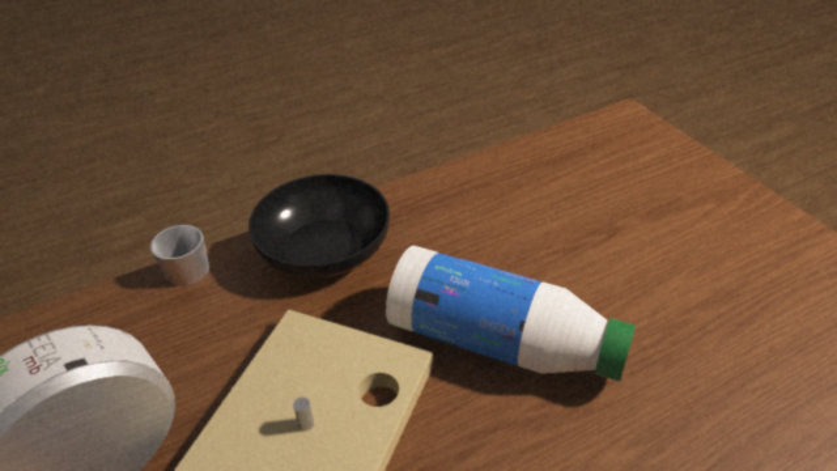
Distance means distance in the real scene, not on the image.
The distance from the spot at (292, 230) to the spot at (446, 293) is 14.2 cm.
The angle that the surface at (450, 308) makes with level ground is 51°.
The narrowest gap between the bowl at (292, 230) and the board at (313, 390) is 2.3 cm.
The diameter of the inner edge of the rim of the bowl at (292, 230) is 8.5 cm.
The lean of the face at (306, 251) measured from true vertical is 90°.
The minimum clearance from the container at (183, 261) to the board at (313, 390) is 7.1 cm.
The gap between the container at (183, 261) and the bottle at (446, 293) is 12.8 cm.
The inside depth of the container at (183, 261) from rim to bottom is 2.1 cm.
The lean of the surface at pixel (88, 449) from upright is 0°.
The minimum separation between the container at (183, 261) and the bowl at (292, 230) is 2.8 cm.
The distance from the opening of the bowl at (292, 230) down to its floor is 2.4 cm.
